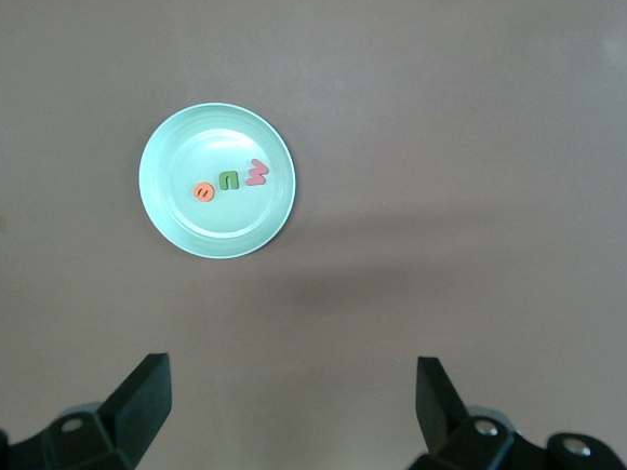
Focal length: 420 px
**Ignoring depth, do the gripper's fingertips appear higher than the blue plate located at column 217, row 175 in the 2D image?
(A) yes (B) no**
B

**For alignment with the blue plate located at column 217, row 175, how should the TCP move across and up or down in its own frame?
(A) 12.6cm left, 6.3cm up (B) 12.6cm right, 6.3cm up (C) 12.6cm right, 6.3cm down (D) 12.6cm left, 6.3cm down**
A

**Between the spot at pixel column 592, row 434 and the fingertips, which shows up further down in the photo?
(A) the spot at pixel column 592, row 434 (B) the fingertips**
A

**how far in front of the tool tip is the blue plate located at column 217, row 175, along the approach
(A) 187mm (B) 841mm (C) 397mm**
C

